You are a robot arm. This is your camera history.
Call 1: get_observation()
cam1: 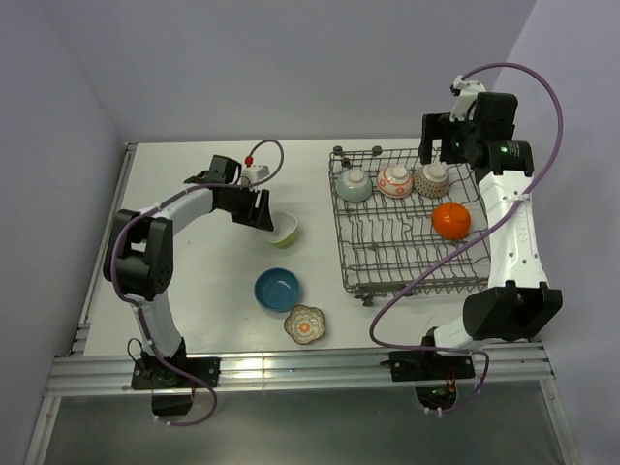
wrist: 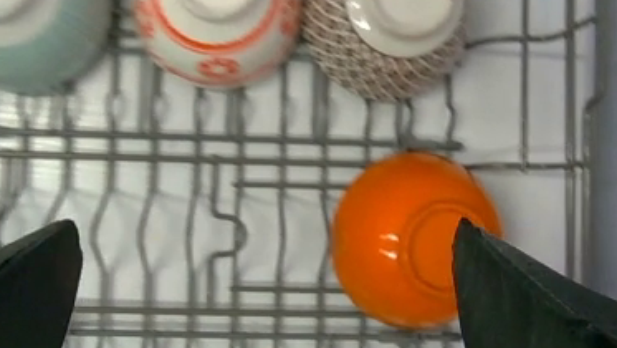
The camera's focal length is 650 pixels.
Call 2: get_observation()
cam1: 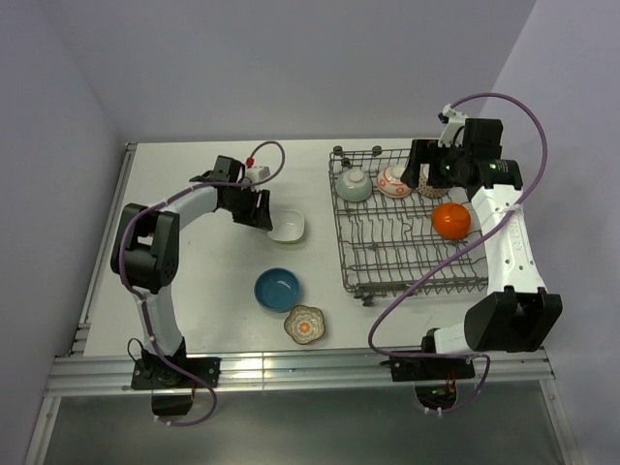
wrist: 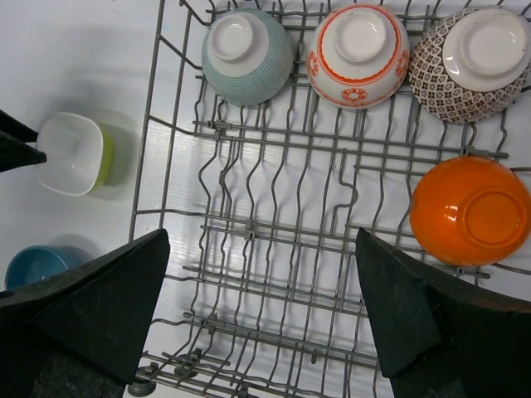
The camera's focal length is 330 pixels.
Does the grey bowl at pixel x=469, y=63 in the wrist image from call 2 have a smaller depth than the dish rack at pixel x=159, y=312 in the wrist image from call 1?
yes
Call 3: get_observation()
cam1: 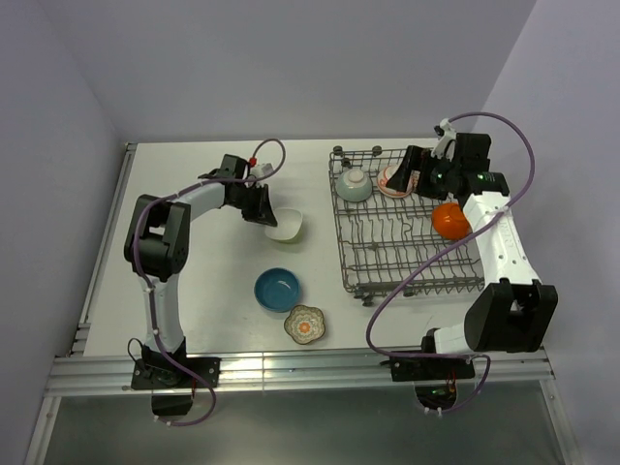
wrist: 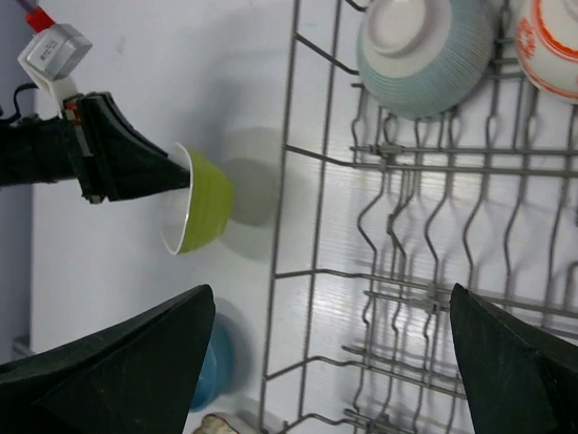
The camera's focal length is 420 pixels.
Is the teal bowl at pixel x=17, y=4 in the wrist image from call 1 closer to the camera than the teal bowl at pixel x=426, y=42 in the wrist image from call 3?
no
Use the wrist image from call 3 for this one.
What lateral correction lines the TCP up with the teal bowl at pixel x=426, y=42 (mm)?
right by 61 millimetres
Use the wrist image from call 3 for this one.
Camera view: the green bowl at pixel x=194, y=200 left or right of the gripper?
left
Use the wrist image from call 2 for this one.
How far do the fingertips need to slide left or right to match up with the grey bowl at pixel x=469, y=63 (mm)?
right by 182 millimetres
